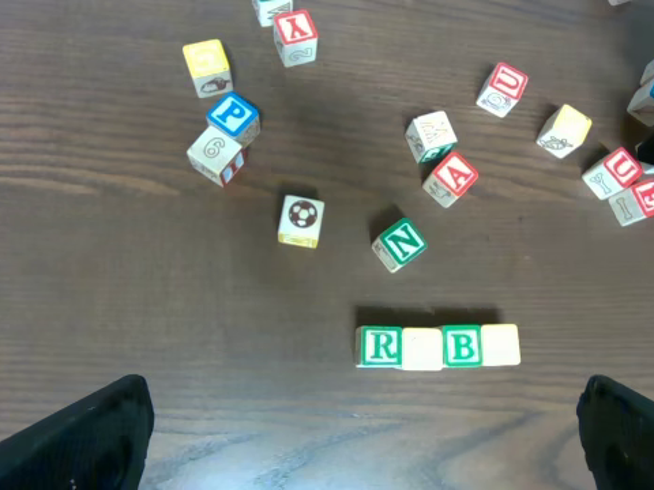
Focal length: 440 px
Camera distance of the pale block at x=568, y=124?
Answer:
around 38.7 centimeters
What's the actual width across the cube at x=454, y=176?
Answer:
around 3.9 centimeters
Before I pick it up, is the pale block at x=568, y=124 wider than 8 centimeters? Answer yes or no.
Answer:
no
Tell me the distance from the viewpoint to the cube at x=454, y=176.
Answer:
around 35.7 centimeters
